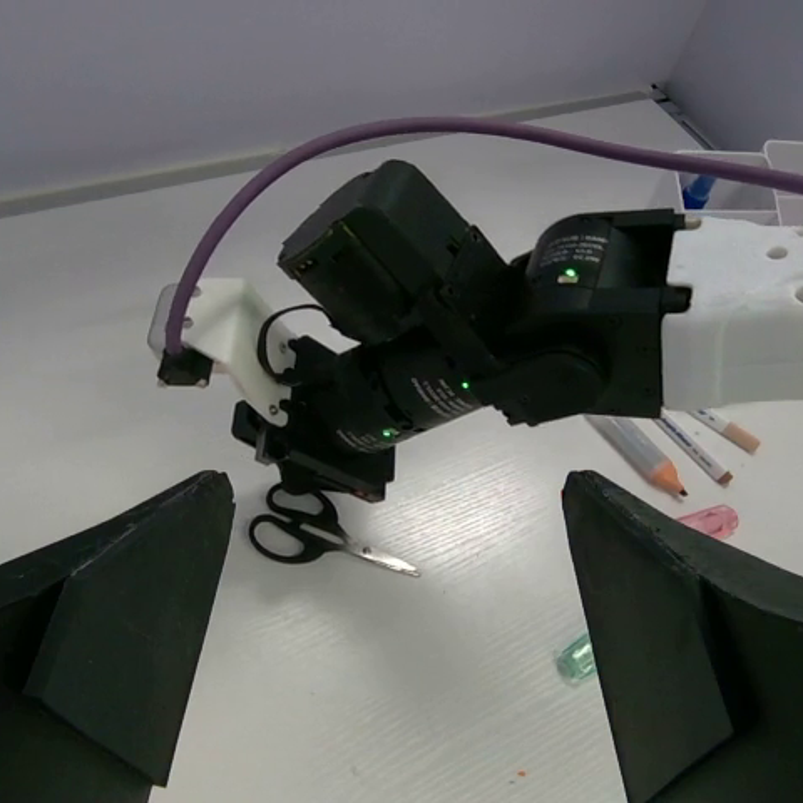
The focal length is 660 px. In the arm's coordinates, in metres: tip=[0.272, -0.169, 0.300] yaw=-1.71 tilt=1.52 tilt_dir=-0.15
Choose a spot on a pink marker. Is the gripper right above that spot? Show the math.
Pink marker: at (720, 519)
Going straight down, the gripper lands at: (329, 727)
Gap right in the image ~ 0.285 m
Gap up in the image ~ 0.151 m
Image right, in the arm's axes = (cos(yaw), sin(yaw)) = (cos(-1.71), sin(-1.71)) = (-0.139, -0.990)
Image up, in the arm's axes = (-sin(yaw), cos(yaw)) = (0.990, -0.139)
Move = gap right * image right + gap up * image up = 0.285 * (-0.139, -0.990) + 0.151 * (0.990, -0.139) = (0.110, -0.303) m
Goal = tip + move = (0.272, -0.169) + (0.110, -0.303) = (0.382, -0.472) m
Length of the move = sqrt(0.110**2 + (-0.303)**2) = 0.322 m
Lined up (within 0.02 m)? 0.322 >= 0.02, so no
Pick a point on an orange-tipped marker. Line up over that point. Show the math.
Orange-tipped marker: at (623, 434)
Going straight down, the gripper lands at: (329, 727)
Gap right in the image ~ 0.219 m
Gap up in the image ~ 0.220 m
Image right, in the arm's axes = (cos(yaw), sin(yaw)) = (cos(-1.71), sin(-1.71)) = (-0.139, -0.990)
Image up, in the arm's axes = (-sin(yaw), cos(yaw)) = (0.990, -0.139)
Move = gap right * image right + gap up * image up = 0.219 * (-0.139, -0.990) + 0.220 * (0.990, -0.139) = (0.187, -0.247) m
Goal = tip + move = (0.272, -0.169) + (0.187, -0.247) = (0.459, -0.416) m
Length of the move = sqrt(0.187**2 + (-0.247)**2) = 0.310 m
Lined up before the move (within 0.02 m)? 0.310 >= 0.02, so no
